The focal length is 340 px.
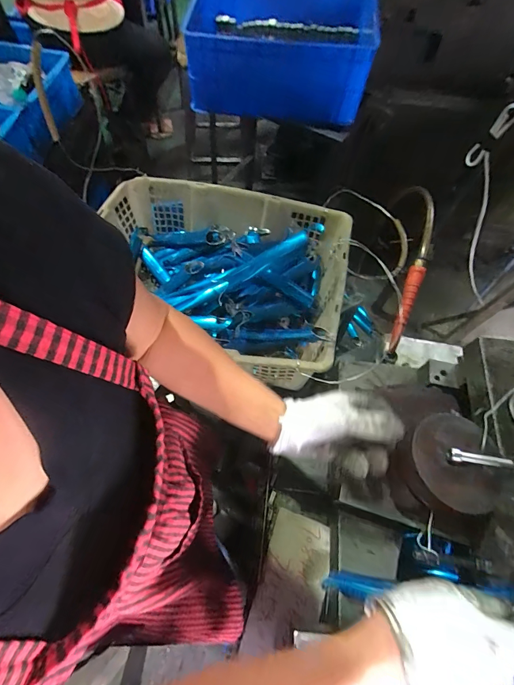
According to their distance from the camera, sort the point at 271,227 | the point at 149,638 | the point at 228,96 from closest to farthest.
the point at 149,638, the point at 271,227, the point at 228,96

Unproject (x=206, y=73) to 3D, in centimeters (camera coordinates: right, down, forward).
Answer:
(-14.3, -75.6, 94.7)

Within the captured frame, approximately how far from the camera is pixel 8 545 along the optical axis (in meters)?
0.16

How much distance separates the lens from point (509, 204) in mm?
1514

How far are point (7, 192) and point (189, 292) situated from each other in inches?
19.43

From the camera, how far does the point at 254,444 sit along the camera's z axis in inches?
46.65

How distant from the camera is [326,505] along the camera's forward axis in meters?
0.55

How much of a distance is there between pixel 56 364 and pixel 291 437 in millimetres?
235

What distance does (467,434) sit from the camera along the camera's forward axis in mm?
393

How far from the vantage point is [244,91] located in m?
0.97

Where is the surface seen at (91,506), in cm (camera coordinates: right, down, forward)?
(-11.0, 10.9, 22.1)

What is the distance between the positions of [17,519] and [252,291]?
0.52 metres

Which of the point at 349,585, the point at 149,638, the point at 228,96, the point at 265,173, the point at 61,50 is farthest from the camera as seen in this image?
the point at 265,173

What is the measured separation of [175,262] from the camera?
0.77 meters

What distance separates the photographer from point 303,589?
20.04 inches

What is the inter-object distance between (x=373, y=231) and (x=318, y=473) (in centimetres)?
51.9

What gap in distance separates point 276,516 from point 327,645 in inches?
11.04

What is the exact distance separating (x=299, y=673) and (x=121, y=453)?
210mm

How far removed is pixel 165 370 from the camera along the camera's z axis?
1.245 ft

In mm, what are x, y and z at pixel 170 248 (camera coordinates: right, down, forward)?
(-198, -213, 761)

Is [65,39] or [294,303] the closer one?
[294,303]

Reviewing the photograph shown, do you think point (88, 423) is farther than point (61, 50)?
No

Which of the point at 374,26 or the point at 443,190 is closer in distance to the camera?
the point at 443,190
